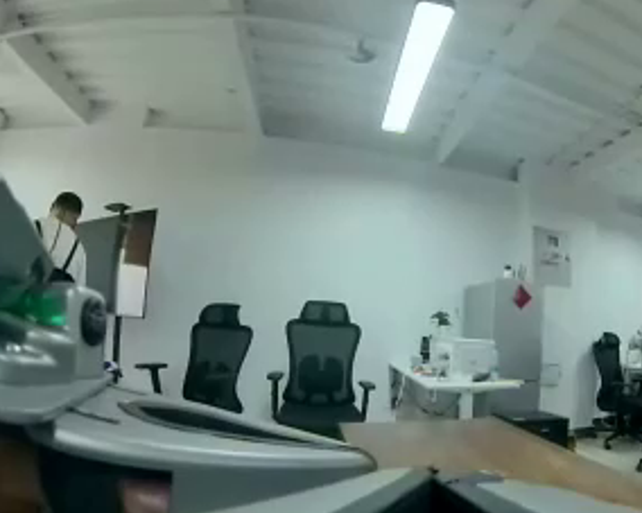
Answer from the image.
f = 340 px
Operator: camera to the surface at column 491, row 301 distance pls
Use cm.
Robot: 222.5 cm
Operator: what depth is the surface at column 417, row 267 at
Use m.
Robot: 2.749 m
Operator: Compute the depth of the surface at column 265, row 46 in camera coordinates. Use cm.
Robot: 221.7 cm
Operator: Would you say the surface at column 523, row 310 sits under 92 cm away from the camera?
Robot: nope
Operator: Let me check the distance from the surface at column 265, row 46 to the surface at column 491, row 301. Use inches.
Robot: 93.5 in
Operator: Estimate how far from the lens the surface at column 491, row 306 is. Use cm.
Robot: 221.6 cm
